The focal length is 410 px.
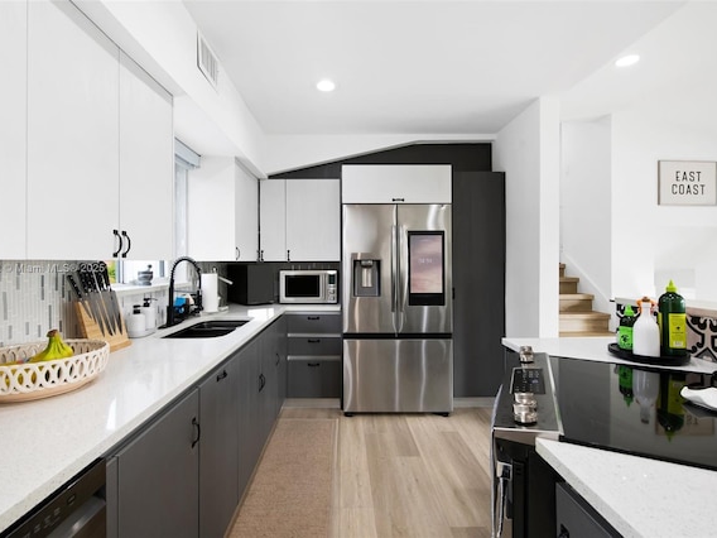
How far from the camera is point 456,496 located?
2.33m

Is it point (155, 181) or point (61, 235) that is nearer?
point (61, 235)

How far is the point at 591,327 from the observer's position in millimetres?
4376

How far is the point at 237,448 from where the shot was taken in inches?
81.3

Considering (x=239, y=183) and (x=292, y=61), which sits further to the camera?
(x=239, y=183)

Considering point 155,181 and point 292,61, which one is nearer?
point 155,181

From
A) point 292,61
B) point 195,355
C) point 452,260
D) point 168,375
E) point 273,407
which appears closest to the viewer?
point 168,375

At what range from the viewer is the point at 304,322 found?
3.70 meters

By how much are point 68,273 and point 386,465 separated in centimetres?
214

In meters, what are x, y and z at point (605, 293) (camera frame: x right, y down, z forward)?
(2.69, 0.27, 4.54)

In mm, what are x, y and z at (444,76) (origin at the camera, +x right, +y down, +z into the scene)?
(592, -1322, 2827)

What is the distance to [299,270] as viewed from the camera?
13.2ft

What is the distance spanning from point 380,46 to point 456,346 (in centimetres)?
253

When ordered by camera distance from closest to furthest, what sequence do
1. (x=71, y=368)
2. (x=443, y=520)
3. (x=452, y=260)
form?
(x=71, y=368) → (x=443, y=520) → (x=452, y=260)

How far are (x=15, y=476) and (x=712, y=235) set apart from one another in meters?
6.65

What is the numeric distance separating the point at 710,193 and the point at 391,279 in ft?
13.8

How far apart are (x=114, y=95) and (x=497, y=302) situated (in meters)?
3.28

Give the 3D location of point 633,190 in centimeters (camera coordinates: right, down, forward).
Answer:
(303, -87, 462)

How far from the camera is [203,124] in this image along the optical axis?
7.98ft

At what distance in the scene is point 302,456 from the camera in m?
2.78

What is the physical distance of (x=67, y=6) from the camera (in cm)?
125

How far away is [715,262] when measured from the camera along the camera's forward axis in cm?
514

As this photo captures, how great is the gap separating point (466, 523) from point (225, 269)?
2837 mm
